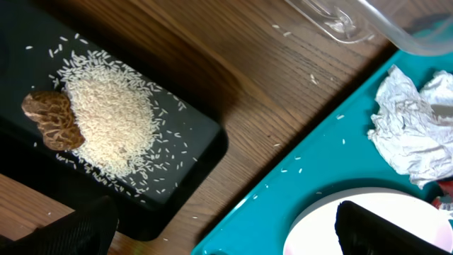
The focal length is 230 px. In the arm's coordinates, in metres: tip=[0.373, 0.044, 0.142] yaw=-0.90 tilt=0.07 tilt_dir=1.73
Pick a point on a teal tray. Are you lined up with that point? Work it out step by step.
Teal tray: at (342, 166)
Going straight down, the gripper lands at: (235, 101)
Offset right in the image: about 0.117 m
Offset up in the image: about -0.070 m
Image right, in the arm's axes = (cos(yaw), sin(yaw)) = (cos(-0.90), sin(-0.90)) = (0.622, -0.783)
Image up, in the arm's axes = (-sin(yaw), cos(yaw)) = (0.783, 0.622)
Move = offset right * image right + offset up * image up = 0.117 * (0.622, -0.783) + (-0.070) * (0.783, 0.622) = (0.018, -0.135) m
Target = tip + move = (0.373, 0.044) + (0.018, -0.135) = (0.391, -0.091) m
Distance to move = sqrt(0.018^2 + (-0.135)^2) = 0.136 m
Lined up (within 0.02 m)? 0.136 >= 0.02, so no
